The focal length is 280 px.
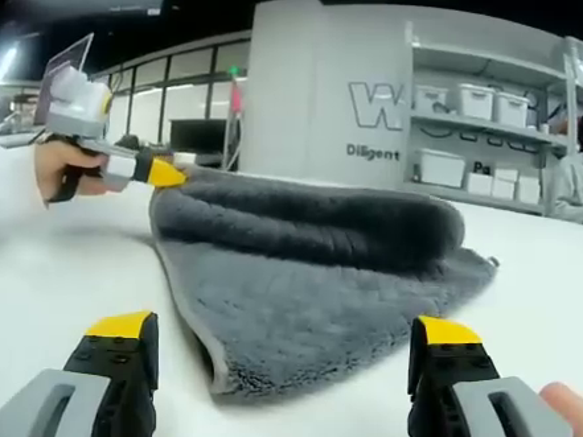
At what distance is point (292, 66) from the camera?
2.629 metres

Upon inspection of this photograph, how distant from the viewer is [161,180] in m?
0.296

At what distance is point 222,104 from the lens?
3.729 metres

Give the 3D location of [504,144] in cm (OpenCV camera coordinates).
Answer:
(212.6, -66.3, 210.3)

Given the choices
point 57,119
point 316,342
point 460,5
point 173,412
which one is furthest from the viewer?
point 460,5

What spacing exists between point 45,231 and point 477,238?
72.4 centimetres

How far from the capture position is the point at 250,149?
295.8cm

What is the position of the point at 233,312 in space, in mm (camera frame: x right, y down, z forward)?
(-40, 67, 187)

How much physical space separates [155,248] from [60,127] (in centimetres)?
17.7

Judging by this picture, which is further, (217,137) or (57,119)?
(217,137)

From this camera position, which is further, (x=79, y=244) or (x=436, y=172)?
(x=436, y=172)

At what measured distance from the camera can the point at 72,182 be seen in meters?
0.247

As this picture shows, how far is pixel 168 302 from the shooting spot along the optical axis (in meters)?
0.200

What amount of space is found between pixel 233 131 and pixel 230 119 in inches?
5.27

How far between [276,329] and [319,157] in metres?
2.784

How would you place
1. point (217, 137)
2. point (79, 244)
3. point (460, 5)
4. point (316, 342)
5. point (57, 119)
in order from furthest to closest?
point (217, 137), point (460, 5), point (79, 244), point (57, 119), point (316, 342)

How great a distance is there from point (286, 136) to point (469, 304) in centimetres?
277.1

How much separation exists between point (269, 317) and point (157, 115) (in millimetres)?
4952

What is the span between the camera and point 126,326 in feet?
0.277

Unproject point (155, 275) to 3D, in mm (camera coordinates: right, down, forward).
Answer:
(-127, 56, 239)

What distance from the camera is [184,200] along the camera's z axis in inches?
11.77

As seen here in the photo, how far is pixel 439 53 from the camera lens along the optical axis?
174.2 centimetres

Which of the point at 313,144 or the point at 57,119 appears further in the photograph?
the point at 313,144
